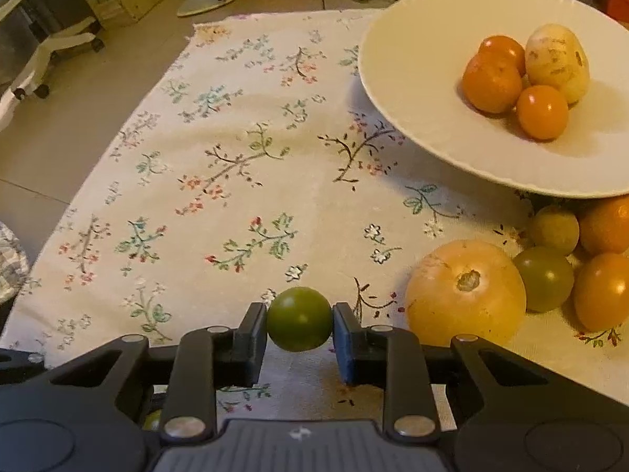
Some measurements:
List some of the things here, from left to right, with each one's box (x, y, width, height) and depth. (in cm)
1. large yellow tomato: [406, 240, 120, 106], 13.5 cm
2. orange tomato: [461, 50, 62, 64], 19.5 cm
3. orange tomato: [479, 35, 47, 42], 20.7 cm
4. orange tomato: [516, 85, 53, 56], 17.4 cm

